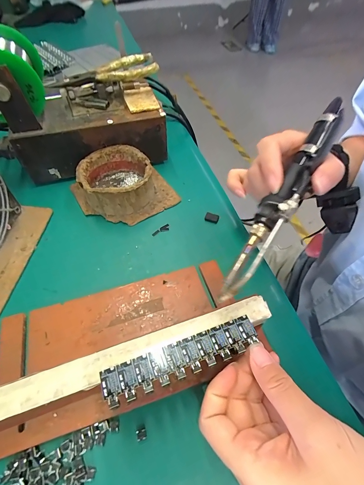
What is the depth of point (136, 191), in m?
0.29
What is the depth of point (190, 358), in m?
0.17
